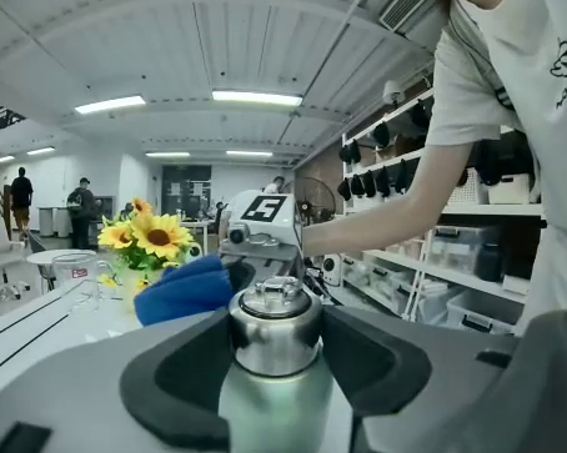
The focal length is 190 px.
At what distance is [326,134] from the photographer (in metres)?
4.01

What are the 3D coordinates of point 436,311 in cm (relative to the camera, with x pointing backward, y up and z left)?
(-101.4, -57.3, -101.1)

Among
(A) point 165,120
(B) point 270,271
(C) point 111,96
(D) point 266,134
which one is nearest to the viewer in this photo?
(B) point 270,271

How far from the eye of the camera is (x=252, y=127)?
12.523ft

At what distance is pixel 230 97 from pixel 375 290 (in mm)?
2819

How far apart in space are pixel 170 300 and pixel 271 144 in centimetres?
517.3

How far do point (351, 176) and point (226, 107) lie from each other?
7.559 ft

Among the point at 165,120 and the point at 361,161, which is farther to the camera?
the point at 165,120

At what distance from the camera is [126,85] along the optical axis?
1.80m

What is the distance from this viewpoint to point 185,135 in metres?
3.91

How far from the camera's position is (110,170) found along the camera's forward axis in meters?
3.15

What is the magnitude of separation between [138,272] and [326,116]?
3.71 m

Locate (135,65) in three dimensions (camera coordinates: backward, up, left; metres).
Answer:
(-1.492, 2.024, 1.859)

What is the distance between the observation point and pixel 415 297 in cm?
114.3

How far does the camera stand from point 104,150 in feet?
9.89

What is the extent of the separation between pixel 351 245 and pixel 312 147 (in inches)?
200.63

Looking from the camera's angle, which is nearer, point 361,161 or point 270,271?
point 270,271

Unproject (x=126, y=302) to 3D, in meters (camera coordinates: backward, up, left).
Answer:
(-0.263, -0.141, 0.275)

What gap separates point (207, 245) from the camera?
131.45 inches

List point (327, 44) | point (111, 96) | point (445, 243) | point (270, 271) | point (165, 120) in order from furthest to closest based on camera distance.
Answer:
point (165, 120) → point (111, 96) → point (327, 44) → point (445, 243) → point (270, 271)

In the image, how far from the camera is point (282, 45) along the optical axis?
62.65 inches

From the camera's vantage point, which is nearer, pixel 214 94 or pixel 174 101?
pixel 214 94

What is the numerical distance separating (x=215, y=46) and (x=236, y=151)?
115.89 inches
